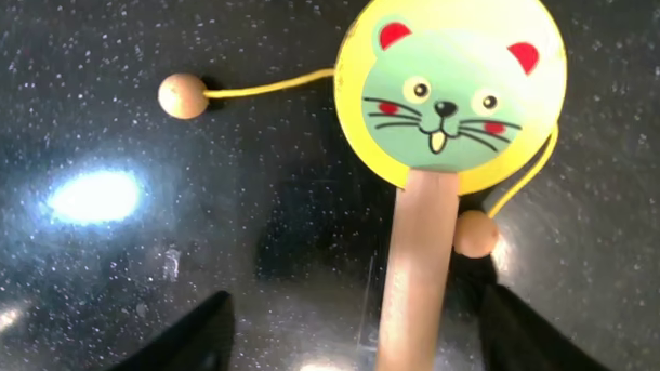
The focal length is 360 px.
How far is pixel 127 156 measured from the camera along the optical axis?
10.4cm

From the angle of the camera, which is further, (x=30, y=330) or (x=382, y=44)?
(x=30, y=330)

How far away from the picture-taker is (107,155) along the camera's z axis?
105mm

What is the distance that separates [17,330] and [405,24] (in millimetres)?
165

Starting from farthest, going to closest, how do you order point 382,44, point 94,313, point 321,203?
1. point 94,313
2. point 321,203
3. point 382,44

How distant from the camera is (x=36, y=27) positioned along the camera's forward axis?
97 mm

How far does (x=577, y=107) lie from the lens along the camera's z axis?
86mm

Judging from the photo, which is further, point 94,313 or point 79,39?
point 94,313

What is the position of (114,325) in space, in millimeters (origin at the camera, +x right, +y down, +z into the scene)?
(-75, 49, 122)

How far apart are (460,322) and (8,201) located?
147 mm

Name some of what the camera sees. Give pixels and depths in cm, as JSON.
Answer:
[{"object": "rattle", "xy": [448, 91], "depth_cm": 7.9}]

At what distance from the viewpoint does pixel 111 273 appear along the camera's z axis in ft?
0.380

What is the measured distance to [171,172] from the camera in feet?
0.339

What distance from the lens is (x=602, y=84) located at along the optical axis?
0.084 meters

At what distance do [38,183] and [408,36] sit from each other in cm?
11.7

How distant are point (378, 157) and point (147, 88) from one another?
0.216 feet

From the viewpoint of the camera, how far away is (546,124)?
0.078 metres

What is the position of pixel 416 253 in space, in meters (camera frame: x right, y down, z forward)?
(0.021, 0.017, 0.086)
